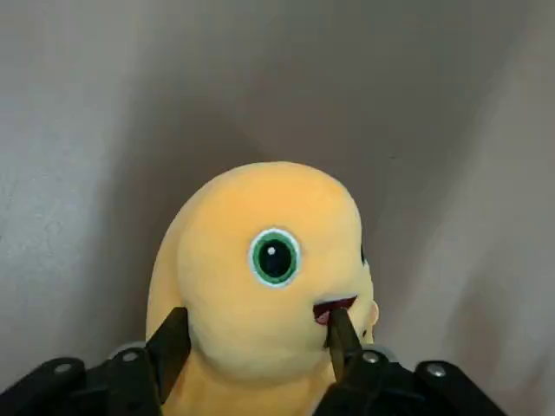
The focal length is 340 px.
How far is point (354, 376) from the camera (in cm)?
9.4
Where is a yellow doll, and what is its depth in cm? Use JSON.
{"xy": [261, 255], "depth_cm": 13.6}
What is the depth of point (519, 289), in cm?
30.2
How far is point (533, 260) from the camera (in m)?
0.30
